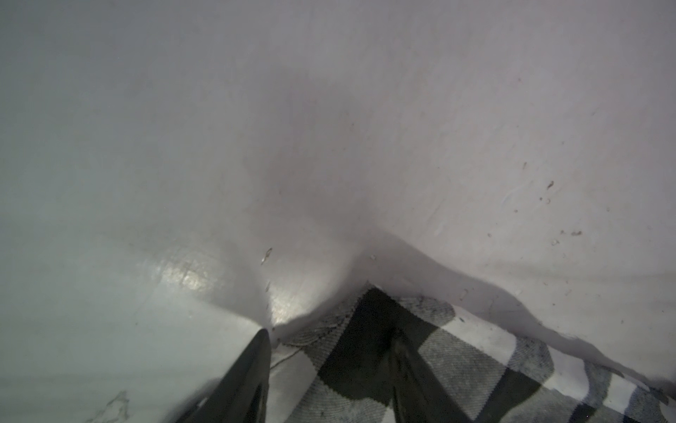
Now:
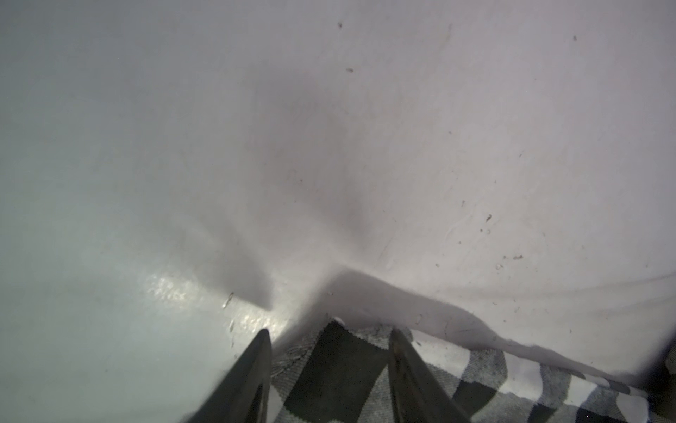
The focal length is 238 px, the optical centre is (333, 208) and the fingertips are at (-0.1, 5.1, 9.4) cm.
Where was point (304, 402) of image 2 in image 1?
[339, 373]
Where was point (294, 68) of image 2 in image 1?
out of view
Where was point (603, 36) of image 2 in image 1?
out of view
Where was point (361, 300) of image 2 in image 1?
[404, 268]
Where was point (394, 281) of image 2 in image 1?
[440, 250]
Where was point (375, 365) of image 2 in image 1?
[416, 340]
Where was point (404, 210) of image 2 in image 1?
[459, 169]
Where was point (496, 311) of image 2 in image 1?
[545, 292]
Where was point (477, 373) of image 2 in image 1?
[523, 362]
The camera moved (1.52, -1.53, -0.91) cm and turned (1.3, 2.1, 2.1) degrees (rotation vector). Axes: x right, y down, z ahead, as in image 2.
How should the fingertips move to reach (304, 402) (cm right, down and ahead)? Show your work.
In image 1: (339, 373)
Lens distortion: small
With the camera's turn undone = (339, 373) rotated by (-1.3, -2.1, -2.1) degrees = (337, 381)
Disparity in x = 337 - 304 = 33 px
Pixels from centre = 337 - 333 = 4 px
Depth = (focal length * move right - pixels from centre * move ahead) / disparity = (238 * 1.52 - 4 * (-0.91)) / 33 = (361.76 - (-3.64)) / 33 = 365.4 / 33 = 11.1 cm
Right of the camera ≈ -1.4 cm
Down from the camera ≈ 8.5 cm
Offset = (right, down, depth) - fingertips = (-1.4, 8.5, 11.1) - (-0.1, 5.1, 9.4) = (-1.3, 3.4, 1.7) cm
Would the fingertips close on that exact spot? no
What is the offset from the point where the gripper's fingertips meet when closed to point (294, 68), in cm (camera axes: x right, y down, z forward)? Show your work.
In image 1: out of view, so can't triangulate
Estimated depth ≈ 8.2 cm
Right of the camera ≈ -1.4 cm
Down from the camera ≈ -4.5 cm
Offset = (right, down, depth) - fingertips = (-1.4, -4.5, 8.2) - (-0.1, 5.1, 9.4) = (-1.3, -9.6, -1.2) cm
Would the fingertips close on that exact spot? no
